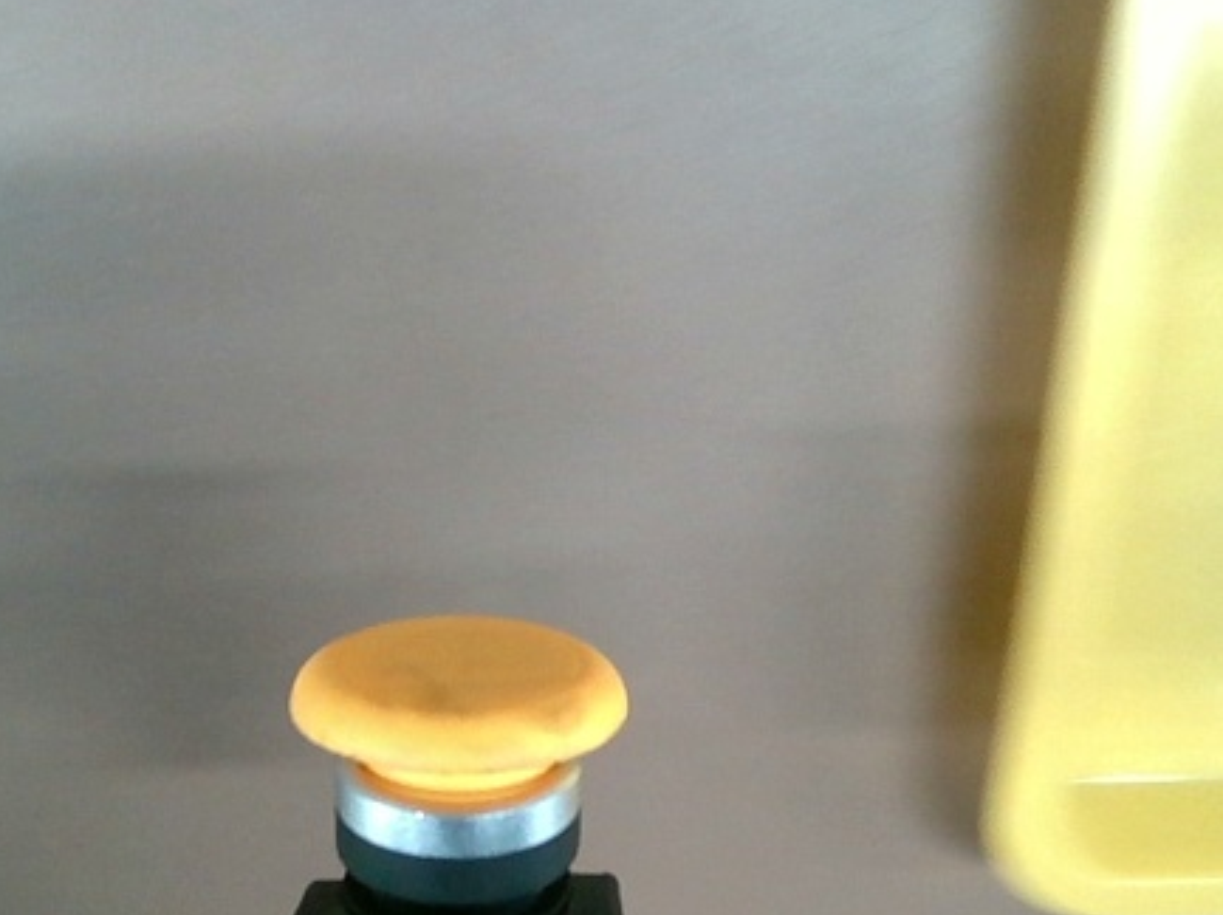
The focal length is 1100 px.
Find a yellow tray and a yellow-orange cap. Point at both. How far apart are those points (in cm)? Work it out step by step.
Yellow tray: pixel (1213, 749), depth ~ 29.9 cm
Yellow-orange cap: pixel (447, 701), depth ~ 12.1 cm
Difference in the image plane ~ 20.2 cm
Depth difference = 29.9 - 12.1 = 17.8 cm
Distance = sqrt(difference in the image plane**2 + depth difference**2) = sqrt(20.2**2 + 17.8**2) = 26.9 cm
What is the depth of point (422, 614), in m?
0.283
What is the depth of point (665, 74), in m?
0.236
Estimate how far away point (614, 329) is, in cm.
25.6
